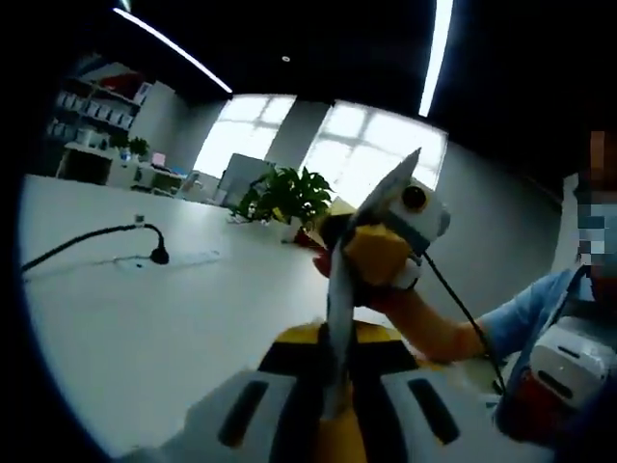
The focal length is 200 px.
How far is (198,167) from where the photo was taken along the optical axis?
10.243ft

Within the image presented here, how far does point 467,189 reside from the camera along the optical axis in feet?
6.917

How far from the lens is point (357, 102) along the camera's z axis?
248.4cm

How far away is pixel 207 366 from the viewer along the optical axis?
0.138 meters

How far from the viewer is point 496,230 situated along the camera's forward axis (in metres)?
1.976

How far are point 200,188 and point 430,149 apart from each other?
3269 millimetres

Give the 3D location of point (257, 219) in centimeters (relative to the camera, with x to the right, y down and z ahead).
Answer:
(-44.3, -10.9, 117.8)

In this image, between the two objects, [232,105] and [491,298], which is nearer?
[491,298]

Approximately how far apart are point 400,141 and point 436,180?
0.704m

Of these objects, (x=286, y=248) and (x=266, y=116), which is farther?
(x=266, y=116)

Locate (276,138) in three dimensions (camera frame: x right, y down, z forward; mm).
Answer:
(-820, -1487, 2723)

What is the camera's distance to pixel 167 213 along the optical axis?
50.5 centimetres

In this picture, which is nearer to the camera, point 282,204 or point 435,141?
point 282,204

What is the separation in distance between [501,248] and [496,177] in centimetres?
96.1

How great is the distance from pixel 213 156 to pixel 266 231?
10.110 feet

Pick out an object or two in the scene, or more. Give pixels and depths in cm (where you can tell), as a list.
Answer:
- black cable [92,235]
- wide white table [145,309]
- toothpaste tube [337,289]
- green plant [289,198]: 90.7 cm

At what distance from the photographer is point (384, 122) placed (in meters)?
2.419

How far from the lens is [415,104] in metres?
2.235
